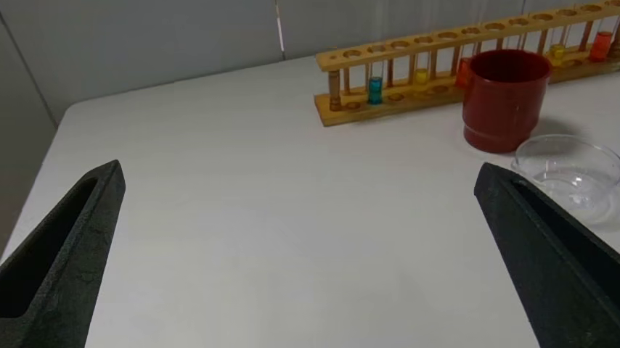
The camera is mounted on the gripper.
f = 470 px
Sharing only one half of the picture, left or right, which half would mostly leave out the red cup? left
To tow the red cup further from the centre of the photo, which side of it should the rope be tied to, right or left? right
